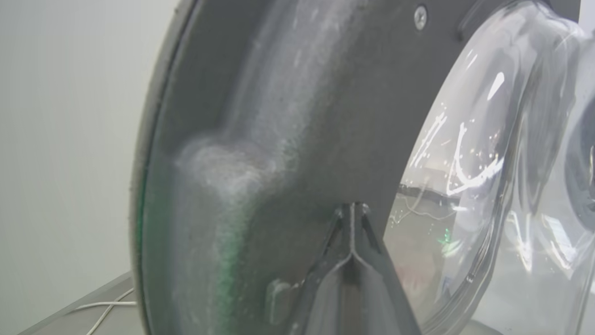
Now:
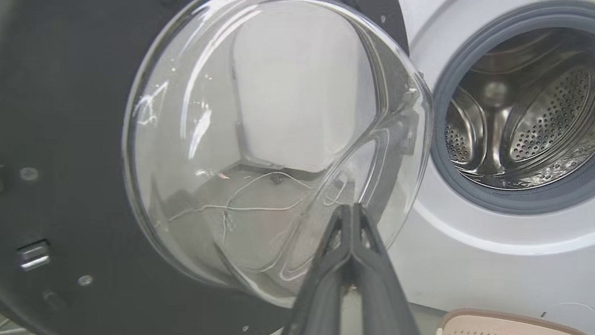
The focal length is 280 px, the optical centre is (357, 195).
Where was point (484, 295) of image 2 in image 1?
out of view
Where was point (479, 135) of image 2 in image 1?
out of view
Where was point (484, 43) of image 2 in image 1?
out of view
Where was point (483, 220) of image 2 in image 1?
out of view
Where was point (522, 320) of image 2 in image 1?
out of view
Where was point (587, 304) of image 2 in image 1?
out of view
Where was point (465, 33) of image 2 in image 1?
out of view
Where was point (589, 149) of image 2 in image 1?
out of view
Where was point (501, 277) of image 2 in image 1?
out of view
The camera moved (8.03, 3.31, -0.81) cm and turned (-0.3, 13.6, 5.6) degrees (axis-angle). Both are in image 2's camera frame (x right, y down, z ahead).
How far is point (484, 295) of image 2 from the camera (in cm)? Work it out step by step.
In image 1: out of view, so can't triangulate
Depth by eye ≈ 61.4 cm
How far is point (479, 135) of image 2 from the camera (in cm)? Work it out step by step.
In image 1: out of view, so can't triangulate
Depth by eye ≈ 83.6 cm
